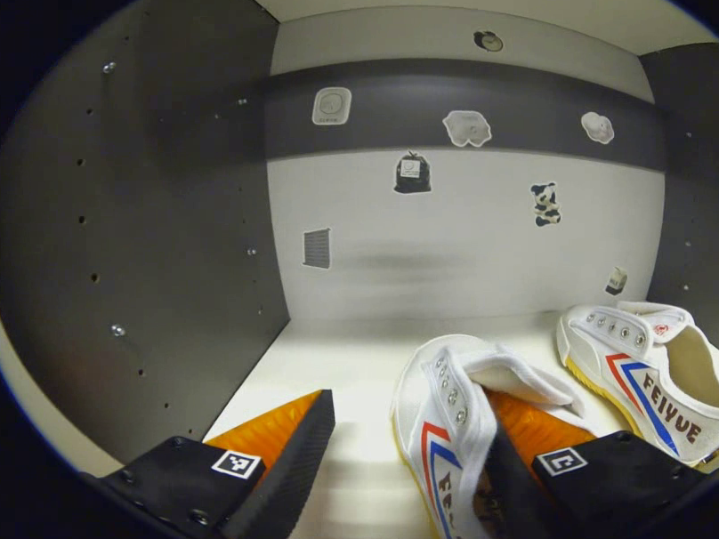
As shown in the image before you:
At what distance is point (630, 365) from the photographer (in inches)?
4.26

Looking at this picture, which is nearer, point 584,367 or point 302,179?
point 584,367

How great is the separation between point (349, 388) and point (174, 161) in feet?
0.75

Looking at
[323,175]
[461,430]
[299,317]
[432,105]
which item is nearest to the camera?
[461,430]

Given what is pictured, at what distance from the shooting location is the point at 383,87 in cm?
21.8

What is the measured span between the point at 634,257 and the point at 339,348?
0.38 m

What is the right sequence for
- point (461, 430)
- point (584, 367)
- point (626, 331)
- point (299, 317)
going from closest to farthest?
point (461, 430) → point (626, 331) → point (584, 367) → point (299, 317)

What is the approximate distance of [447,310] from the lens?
0.30m

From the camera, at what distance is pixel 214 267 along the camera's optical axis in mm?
195

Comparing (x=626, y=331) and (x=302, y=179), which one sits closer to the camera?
(x=626, y=331)

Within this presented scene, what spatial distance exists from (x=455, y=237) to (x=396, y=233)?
0.06m

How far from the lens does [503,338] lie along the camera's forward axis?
0.833 feet

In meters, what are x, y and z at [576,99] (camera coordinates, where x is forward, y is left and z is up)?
(0.178, -0.217, 0.205)

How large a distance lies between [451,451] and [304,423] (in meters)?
0.07

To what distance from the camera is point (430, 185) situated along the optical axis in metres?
0.25

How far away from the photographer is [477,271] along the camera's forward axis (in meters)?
0.28

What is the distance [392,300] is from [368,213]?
0.365 ft

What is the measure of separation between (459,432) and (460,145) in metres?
0.26

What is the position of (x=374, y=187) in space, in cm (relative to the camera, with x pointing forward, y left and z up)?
(26.4, -1.3, 9.0)

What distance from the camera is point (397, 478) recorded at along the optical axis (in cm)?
12.4

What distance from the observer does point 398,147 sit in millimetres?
243

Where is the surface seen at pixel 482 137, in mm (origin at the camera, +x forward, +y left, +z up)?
(224, -113, 143)
